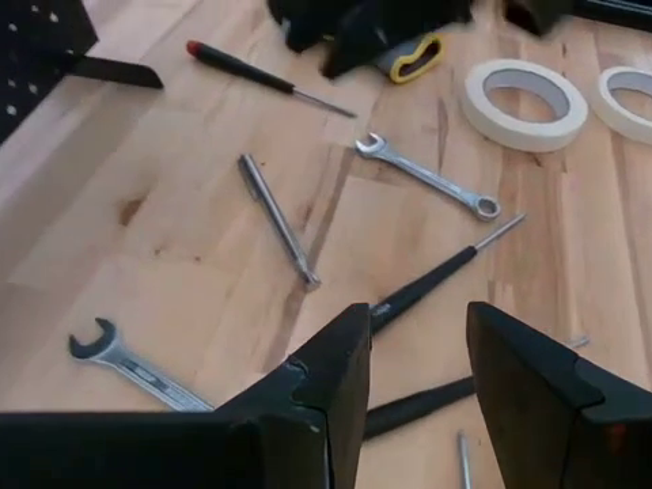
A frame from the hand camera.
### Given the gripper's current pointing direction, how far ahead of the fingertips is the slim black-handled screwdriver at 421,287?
Around 6.3 in forward.

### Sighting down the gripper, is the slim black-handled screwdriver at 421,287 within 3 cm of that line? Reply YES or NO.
NO

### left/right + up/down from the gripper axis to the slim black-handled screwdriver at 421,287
Go 0.6 in right and 2.5 in down.

